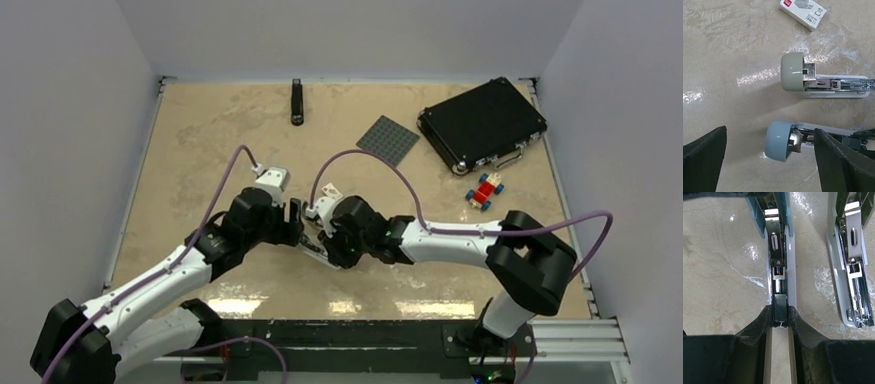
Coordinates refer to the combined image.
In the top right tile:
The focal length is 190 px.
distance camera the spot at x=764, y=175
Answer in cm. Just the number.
23.0
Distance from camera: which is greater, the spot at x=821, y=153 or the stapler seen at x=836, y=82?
stapler seen at x=836, y=82
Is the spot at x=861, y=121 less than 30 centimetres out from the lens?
yes
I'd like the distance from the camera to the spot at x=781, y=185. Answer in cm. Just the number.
23.3
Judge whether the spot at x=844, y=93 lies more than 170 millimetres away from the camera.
yes
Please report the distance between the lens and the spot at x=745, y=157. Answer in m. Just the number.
0.227
